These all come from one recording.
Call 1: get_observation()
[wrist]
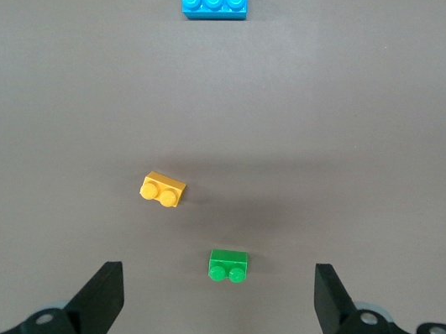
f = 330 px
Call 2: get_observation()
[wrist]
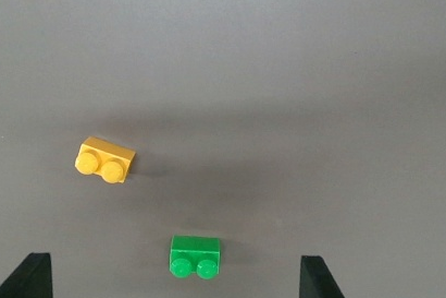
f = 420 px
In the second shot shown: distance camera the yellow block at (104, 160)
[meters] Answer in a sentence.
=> It's 0.50 metres away.
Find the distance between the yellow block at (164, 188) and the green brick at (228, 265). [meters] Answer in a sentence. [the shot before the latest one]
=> My estimate is 0.17 metres.
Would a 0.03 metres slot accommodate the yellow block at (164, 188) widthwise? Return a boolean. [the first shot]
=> False
